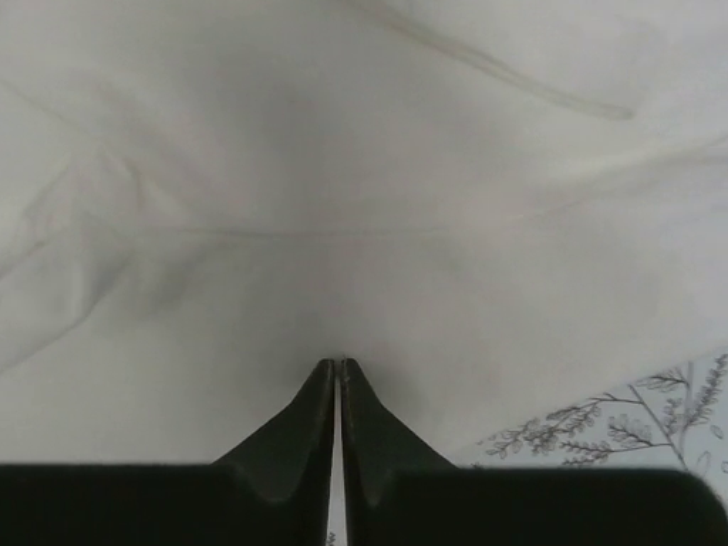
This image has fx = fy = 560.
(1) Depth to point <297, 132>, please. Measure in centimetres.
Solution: In this image, the depth of point <297, 132> is roughly 13.5 cm.
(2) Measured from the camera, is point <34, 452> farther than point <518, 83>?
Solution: Yes
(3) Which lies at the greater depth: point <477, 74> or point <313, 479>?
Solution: Looking at point <477, 74> and point <313, 479>, the one further back is point <477, 74>.
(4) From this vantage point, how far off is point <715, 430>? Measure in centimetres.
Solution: The range from the camera to point <715, 430> is 17.7 cm.
